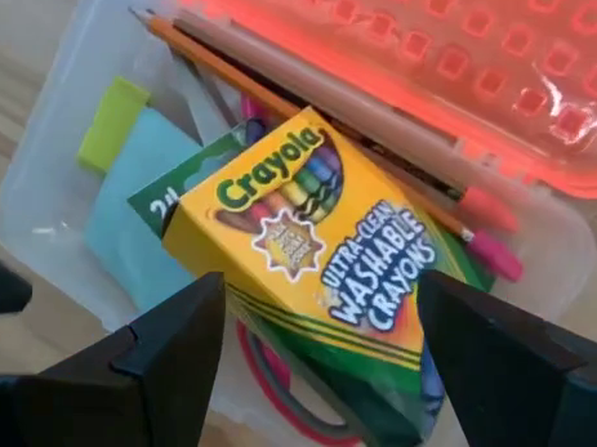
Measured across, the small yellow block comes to 19 millimeters.
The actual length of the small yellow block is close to 46 millimeters.
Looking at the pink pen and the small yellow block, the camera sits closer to the pink pen.
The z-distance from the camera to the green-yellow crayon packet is 127 millimeters.
